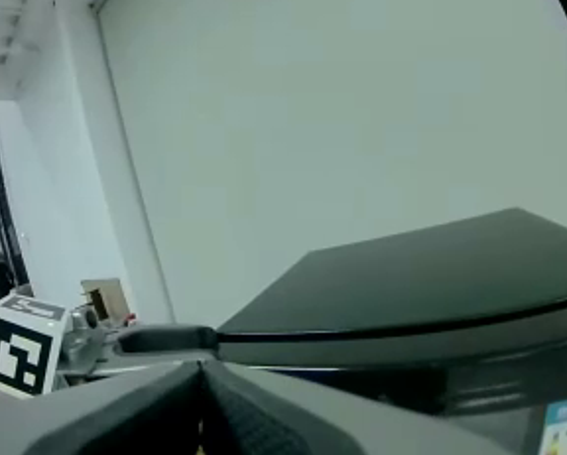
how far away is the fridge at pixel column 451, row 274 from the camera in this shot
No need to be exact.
0.3 metres
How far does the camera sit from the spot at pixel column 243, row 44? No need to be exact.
1.0 metres
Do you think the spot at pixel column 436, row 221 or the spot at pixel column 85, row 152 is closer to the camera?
The spot at pixel column 436, row 221
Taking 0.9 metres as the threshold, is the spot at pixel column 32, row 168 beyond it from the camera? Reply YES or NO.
YES
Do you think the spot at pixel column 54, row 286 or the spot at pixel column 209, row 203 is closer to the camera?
The spot at pixel column 209, row 203
